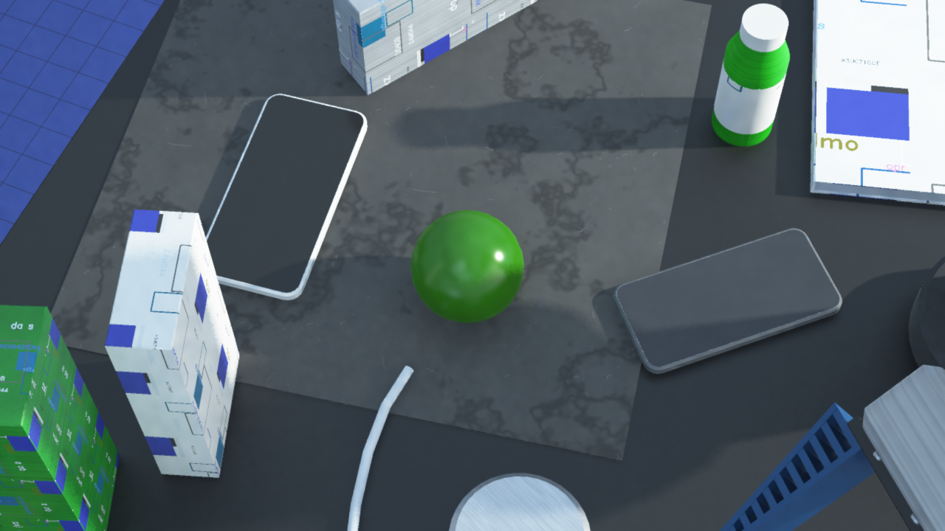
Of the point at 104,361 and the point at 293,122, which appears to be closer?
the point at 104,361

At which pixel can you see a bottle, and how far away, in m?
(751, 77), 1.062 m

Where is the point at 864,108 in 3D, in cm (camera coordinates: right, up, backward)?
(27.7, 11.1, -112.8)

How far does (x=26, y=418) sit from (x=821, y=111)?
1.956 feet

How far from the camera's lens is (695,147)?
3.706 feet

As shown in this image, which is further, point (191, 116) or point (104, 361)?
point (191, 116)

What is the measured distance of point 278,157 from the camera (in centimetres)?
111.6

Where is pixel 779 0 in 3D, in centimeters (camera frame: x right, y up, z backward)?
(23.0, 19.9, -119.7)

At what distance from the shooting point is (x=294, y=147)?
1120mm

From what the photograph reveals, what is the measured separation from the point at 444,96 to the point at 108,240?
0.848 ft

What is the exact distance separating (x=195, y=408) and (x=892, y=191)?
0.502 metres

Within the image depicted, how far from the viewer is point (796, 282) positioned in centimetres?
106.2

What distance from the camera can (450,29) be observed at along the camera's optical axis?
3.787ft

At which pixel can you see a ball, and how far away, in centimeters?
(467, 266), 100.0 centimeters

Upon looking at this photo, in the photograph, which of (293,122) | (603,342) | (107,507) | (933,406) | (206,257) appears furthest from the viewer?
(293,122)

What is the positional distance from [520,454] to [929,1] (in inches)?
18.46

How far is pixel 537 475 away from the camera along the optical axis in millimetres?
970

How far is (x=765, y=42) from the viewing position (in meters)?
1.039

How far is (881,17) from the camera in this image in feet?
3.837
